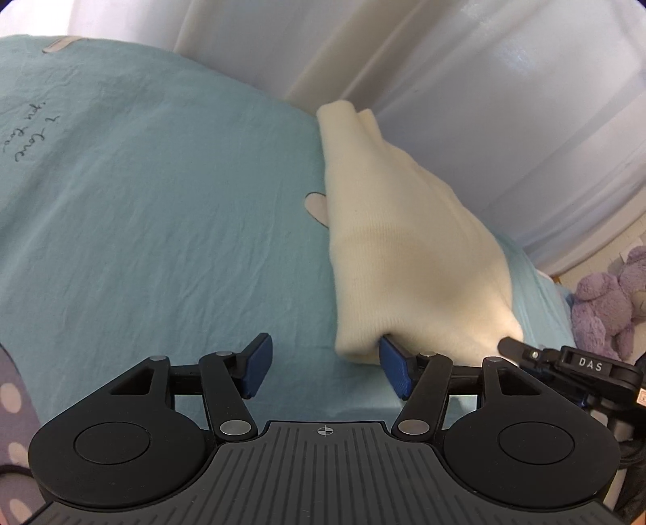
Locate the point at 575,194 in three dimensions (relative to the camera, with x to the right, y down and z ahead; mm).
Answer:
(581, -168, 498)

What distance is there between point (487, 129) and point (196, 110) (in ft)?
1.460

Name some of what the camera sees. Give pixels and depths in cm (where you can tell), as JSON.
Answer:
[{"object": "cream knitted garment", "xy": [403, 242], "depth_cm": 20.8}, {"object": "purple plush toy", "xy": [606, 303]}, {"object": "teal bedsheet", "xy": [161, 201], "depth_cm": 18.3}, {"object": "white curtain", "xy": [484, 101], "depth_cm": 37.6}]

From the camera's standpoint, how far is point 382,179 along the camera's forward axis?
0.814ft

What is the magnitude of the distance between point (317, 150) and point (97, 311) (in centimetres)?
27.1

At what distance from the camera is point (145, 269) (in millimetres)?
155

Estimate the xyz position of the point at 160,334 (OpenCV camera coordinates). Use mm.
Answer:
(-90, 37, 142)

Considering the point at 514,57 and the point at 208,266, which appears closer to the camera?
the point at 208,266

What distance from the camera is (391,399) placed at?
0.202m

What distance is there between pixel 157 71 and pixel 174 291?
0.905ft

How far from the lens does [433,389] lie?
0.249 feet

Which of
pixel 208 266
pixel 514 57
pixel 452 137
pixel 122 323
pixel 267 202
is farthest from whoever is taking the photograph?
pixel 452 137

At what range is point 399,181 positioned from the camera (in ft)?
0.845

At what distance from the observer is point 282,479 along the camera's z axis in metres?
0.045

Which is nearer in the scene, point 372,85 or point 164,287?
point 164,287

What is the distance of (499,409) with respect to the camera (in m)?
0.061

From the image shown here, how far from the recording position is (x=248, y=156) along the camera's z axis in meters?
0.253

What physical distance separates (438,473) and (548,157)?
62.7 centimetres
